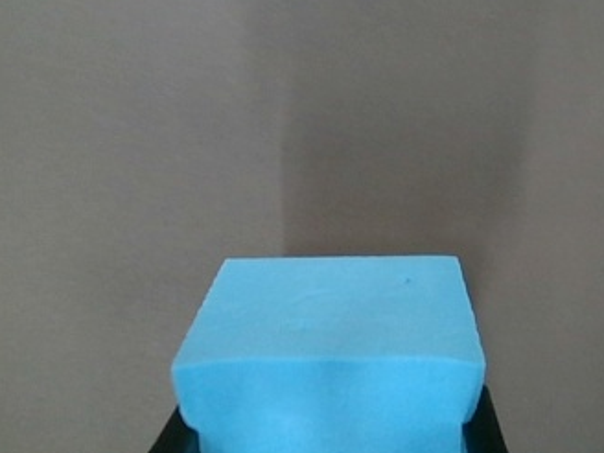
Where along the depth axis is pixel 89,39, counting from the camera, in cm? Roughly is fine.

22 cm.

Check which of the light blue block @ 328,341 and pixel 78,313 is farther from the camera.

Pixel 78,313.

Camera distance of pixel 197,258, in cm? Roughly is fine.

24 cm.

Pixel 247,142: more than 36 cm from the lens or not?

No.

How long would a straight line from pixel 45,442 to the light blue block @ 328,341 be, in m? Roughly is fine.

0.16 m.

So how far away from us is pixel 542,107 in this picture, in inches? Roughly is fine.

9 in.

